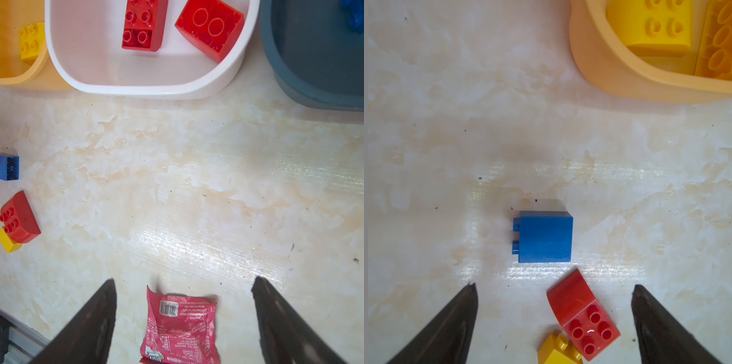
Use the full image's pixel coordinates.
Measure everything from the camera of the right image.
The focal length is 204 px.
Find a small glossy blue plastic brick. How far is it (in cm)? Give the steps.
Pixel: (544, 236)
Edge pixels: (519, 236), (572, 236)
Size in the image = 572 - 519 = 53 px
Actual size ≈ 3.8 cm
Distance = focal length * actual size / size in the image = 204 * 3.8 / 53 = 14.6 cm
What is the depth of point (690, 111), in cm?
17.4
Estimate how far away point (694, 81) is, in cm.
9.8
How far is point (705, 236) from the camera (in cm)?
18.6
